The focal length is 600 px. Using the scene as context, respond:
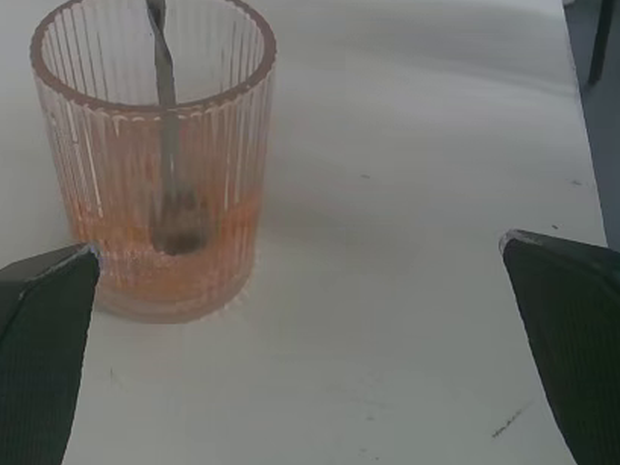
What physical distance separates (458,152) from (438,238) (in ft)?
0.195

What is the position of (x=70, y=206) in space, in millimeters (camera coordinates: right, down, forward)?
(-75, -8, 182)

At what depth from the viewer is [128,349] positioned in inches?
7.95

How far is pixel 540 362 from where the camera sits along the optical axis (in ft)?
0.314

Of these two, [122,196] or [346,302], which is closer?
[122,196]

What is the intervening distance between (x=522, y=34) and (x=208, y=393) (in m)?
0.298

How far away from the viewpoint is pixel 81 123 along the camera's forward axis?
150 mm

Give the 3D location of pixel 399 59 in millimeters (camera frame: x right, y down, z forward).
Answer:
(50, -98, 341)

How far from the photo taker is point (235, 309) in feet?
0.711

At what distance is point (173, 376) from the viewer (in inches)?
7.77

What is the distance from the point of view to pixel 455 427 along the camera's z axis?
7.77 inches

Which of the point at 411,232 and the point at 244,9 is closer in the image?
the point at 244,9

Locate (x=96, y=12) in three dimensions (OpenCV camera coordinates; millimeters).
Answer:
(-65, -67, 173)

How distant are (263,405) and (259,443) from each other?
12mm

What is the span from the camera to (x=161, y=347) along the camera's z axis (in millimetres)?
204

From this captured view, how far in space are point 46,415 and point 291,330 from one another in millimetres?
143

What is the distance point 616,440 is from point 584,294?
1.8 cm

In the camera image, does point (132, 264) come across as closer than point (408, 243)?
Yes

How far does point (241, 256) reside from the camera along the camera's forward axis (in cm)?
20.8

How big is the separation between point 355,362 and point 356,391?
0.010m

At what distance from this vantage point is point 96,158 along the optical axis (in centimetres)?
15.7
